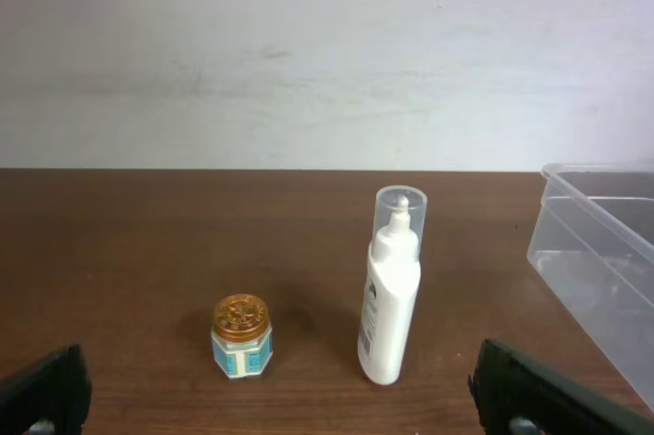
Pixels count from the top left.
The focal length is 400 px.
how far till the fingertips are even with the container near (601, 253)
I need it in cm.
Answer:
19.9 cm.
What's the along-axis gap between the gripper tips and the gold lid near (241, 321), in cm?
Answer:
14.5 cm.
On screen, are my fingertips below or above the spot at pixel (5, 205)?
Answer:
Below.
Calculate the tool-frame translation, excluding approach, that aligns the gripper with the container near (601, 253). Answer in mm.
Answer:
Right 250 mm and down 87 mm.
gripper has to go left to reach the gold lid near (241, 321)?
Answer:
Yep.
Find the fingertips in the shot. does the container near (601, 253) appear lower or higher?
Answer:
Higher.
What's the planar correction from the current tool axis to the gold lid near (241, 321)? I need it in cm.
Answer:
Left 3.0 cm and down 10.9 cm.
